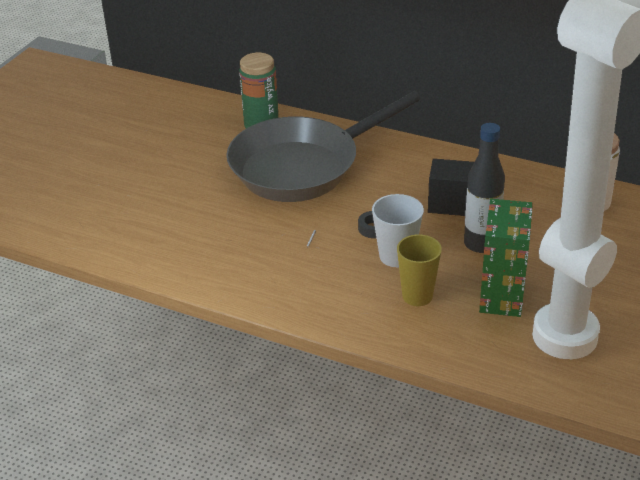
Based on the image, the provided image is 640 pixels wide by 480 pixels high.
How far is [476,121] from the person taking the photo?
241.7 centimetres

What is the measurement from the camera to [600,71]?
1344mm

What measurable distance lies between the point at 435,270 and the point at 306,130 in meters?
0.524

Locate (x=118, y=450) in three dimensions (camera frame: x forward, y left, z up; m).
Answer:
(2.746, 0.505, -0.528)

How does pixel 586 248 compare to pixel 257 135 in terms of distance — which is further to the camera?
pixel 257 135

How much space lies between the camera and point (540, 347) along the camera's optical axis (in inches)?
65.33

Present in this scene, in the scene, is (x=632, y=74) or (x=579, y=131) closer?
(x=579, y=131)

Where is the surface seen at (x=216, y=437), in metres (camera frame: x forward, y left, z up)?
(2.769, 0.262, -0.499)

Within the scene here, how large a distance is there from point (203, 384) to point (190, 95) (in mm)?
937

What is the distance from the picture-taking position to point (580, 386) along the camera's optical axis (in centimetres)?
160.4

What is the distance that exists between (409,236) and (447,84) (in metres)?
0.755

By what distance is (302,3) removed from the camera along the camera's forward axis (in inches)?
95.82

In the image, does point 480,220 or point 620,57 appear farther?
point 480,220

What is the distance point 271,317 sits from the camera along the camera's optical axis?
174.0 cm

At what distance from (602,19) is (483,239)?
1.949ft

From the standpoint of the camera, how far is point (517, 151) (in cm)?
241.7

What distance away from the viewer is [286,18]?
8.126 feet
